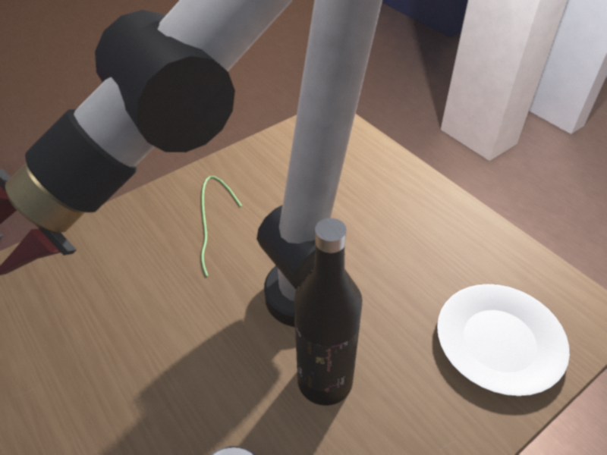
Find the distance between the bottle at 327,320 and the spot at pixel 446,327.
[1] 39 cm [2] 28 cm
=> 2
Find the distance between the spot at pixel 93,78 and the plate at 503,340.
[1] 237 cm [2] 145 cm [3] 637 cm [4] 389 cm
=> 1
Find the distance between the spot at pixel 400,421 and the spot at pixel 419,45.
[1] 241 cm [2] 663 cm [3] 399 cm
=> 1
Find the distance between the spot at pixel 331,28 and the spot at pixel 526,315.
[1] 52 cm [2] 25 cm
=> 1
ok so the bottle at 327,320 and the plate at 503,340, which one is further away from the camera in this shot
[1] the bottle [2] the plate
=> 2
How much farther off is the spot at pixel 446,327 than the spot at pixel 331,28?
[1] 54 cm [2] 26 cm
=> 2
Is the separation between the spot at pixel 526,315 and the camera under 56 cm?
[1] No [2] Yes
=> 1
